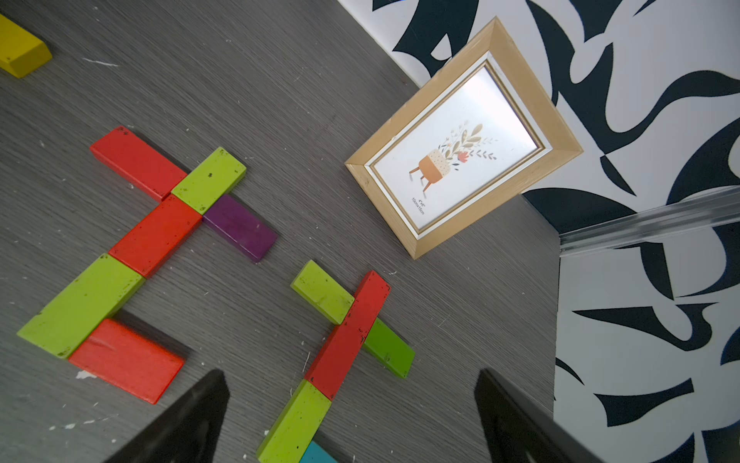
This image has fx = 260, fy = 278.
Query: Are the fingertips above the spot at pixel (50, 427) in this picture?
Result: Yes.
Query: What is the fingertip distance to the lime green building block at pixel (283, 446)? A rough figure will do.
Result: Roughly 16 cm.
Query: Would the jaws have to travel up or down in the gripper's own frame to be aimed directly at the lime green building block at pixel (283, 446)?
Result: Down.
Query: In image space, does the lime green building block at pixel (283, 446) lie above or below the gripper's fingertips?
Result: Below.
